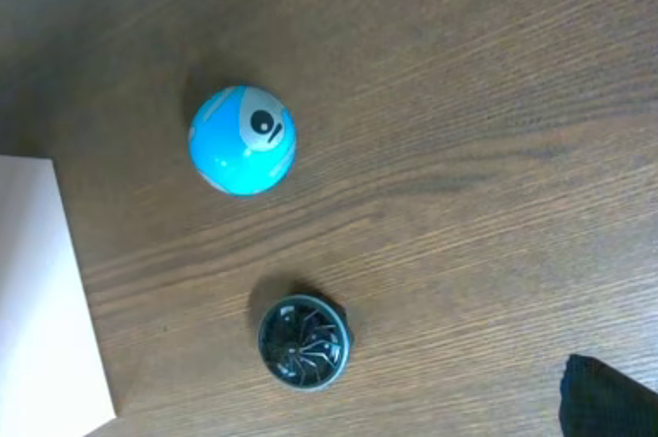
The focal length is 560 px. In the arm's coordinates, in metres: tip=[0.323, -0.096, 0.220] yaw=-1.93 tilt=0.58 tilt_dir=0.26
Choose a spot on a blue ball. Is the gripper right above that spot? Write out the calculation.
Blue ball: pixel (242, 138)
Going straight down, the gripper lands at: (411, 262)
Gap right in the image ≈ -0.079 m
Gap up in the image ≈ 0.065 m
Image right, in the arm's axes = (cos(yaw), sin(yaw)) = (cos(-1.93), sin(-1.93)) = (-0.352, -0.936)
Image up, in the arm's axes = (-sin(yaw), cos(yaw)) = (0.936, -0.352)
Move = gap right × image right + gap up × image up = -0.079 × (-0.352, -0.936) + 0.065 × (0.936, -0.352) = (0.089, 0.051) m
Goal = tip + move = (0.323, -0.096) + (0.089, 0.051) = (0.412, -0.045) m
Length of the move = √(0.089² + 0.051²) = 0.103 m
Lined up (within 0.02 m)? 0.103 ≥ 0.02, so no
